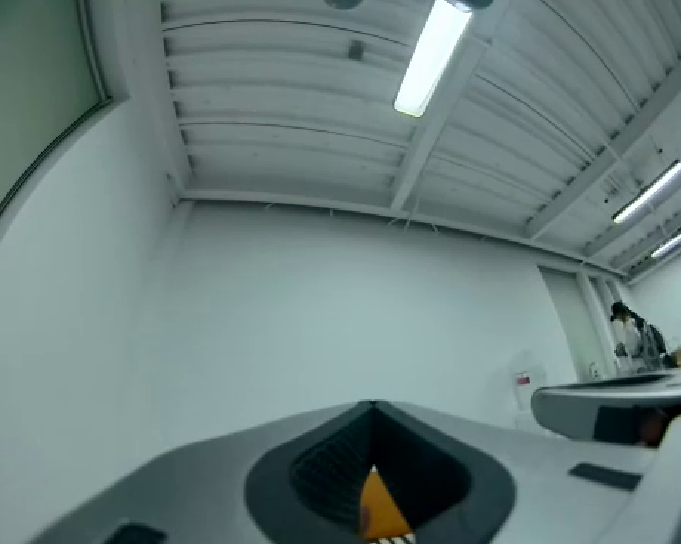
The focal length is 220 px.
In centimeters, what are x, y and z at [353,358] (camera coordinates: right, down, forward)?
(7.6, 59.2, 145.6)

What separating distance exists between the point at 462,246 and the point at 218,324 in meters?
2.431

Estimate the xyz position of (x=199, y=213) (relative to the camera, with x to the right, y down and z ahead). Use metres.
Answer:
(-1.307, -0.548, 1.931)

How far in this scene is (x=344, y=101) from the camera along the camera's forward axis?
1.438 meters

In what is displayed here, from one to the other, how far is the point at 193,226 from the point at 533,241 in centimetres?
389.2

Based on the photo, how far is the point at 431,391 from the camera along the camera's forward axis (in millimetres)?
1377

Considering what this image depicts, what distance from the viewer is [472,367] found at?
4.938ft

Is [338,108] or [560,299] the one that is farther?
[560,299]

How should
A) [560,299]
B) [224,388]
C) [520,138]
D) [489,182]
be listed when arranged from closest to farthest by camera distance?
[224,388], [520,138], [489,182], [560,299]

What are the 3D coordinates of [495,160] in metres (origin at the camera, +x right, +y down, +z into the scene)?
(1.410, -1.102, 1.704)

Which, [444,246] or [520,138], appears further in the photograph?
[444,246]

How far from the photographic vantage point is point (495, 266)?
217.8 centimetres

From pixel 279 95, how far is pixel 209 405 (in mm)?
2095

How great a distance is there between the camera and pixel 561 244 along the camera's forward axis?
8.352 ft

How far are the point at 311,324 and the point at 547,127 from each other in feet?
8.608

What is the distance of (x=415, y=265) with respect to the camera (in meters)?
1.983

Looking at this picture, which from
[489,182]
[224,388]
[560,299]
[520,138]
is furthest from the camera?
[560,299]

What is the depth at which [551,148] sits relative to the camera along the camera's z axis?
4.767 feet

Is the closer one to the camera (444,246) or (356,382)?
(356,382)

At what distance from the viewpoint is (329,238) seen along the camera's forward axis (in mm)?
1992

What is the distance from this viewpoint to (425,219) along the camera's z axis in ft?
7.073

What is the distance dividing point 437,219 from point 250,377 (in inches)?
84.71

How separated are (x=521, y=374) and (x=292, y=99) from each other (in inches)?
109.17
